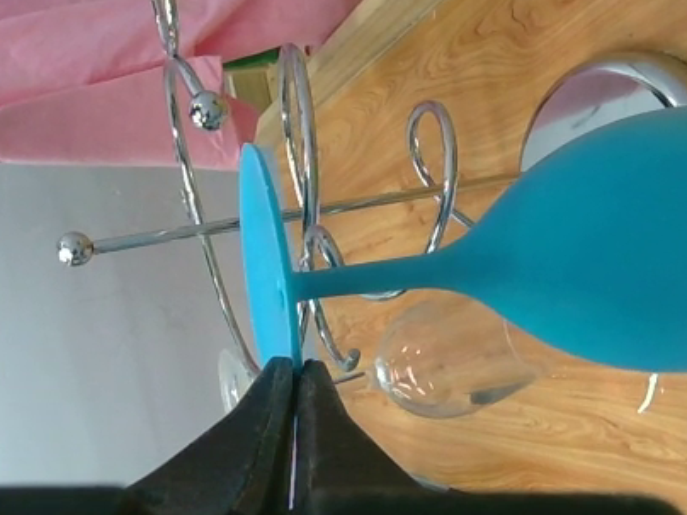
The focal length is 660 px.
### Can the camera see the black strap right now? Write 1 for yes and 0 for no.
0

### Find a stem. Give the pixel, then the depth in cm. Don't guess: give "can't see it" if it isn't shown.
(383, 282), 15.0 centimeters

